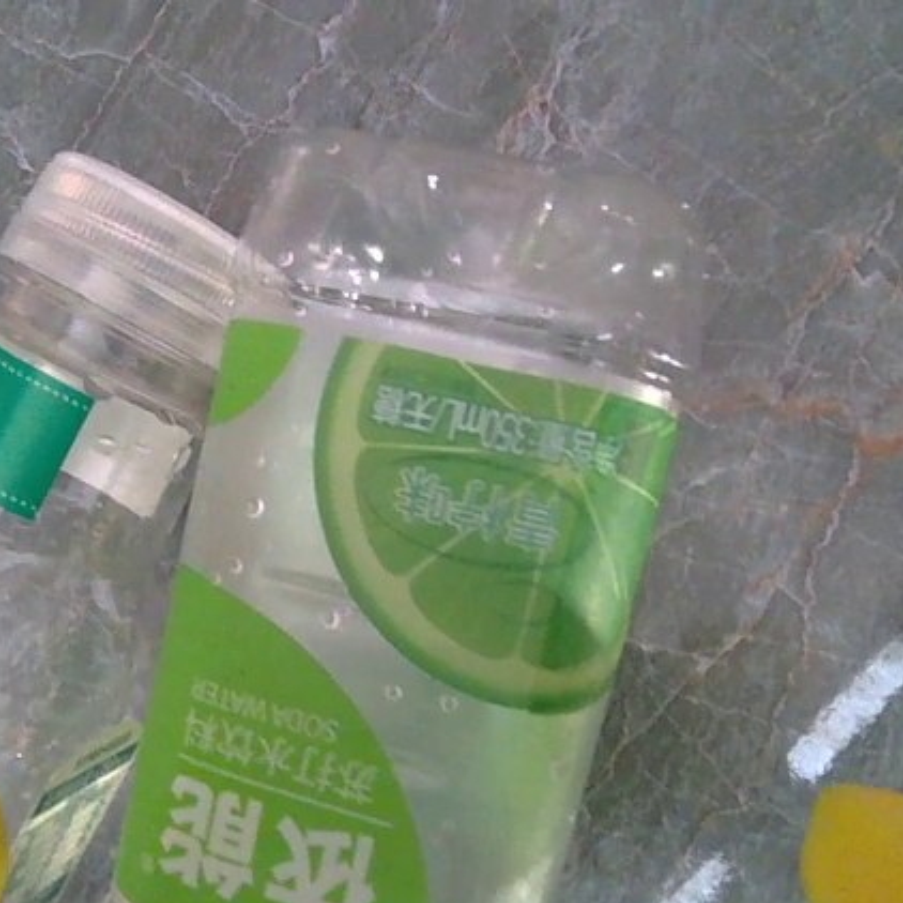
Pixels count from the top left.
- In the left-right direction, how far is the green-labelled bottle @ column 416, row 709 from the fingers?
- right 1 millimetre
